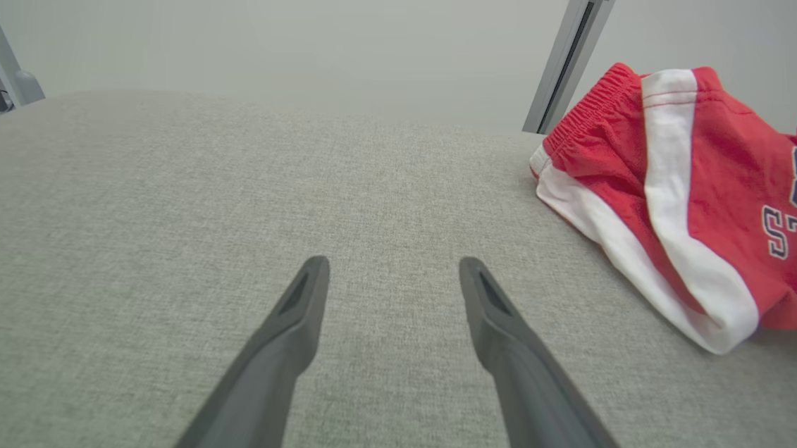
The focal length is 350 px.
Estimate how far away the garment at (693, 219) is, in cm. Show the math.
Real span ≈ 13.3 cm
Opposite edges: (693, 70), (693, 340)
Span in the image = 340 − 70 = 270 px
Distance = focal length × real span / span in the image = 350 × 13.3 / 270 = 17.2 cm
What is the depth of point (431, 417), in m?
0.126
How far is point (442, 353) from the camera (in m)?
0.143
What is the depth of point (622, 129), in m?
0.189
